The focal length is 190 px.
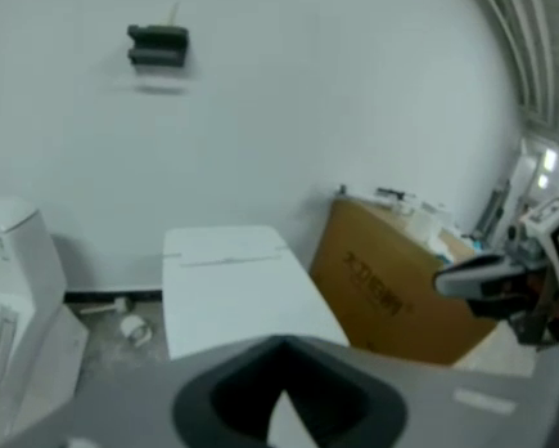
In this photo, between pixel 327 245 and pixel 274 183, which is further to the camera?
pixel 327 245

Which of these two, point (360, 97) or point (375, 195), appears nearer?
point (360, 97)

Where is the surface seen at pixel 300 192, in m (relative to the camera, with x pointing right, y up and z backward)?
(0.094, 0.146, -0.882)

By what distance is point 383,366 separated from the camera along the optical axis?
0.182ft

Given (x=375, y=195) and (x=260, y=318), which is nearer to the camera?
(x=260, y=318)

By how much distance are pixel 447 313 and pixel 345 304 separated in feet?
1.564

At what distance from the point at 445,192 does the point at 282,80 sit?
1.631m

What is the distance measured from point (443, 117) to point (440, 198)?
2.312 feet

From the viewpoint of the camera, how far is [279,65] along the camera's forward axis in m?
0.594

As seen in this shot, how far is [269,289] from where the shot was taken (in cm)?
48.7

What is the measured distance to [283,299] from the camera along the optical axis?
0.467 m

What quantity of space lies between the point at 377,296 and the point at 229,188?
0.728 m

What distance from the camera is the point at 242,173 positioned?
0.743 metres

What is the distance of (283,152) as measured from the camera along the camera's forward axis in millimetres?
765

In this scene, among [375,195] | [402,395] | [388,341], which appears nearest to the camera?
[402,395]

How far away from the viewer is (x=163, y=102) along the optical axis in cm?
52.8

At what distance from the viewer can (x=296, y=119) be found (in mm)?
715

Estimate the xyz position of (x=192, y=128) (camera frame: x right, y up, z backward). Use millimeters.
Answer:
(-297, 332, -602)

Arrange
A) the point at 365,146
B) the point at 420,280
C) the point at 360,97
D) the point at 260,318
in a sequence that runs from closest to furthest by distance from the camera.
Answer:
the point at 260,318 < the point at 420,280 < the point at 360,97 < the point at 365,146

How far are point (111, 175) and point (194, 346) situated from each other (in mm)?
649

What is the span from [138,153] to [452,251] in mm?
1253

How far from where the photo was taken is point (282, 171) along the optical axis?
2.632 ft

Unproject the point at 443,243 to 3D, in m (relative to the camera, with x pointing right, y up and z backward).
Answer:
(0.639, -0.066, -0.613)
